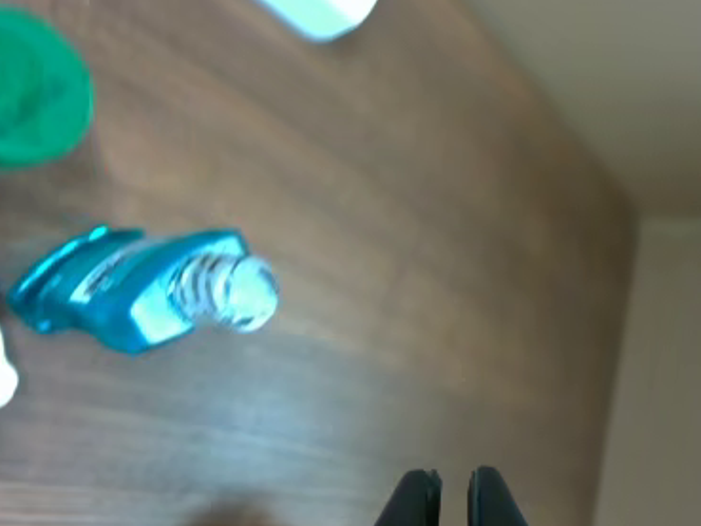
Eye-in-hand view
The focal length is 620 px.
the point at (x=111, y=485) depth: 0.409m
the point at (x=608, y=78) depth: 0.712m
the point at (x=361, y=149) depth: 0.557m
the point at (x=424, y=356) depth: 0.618m
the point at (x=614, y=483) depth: 0.896m
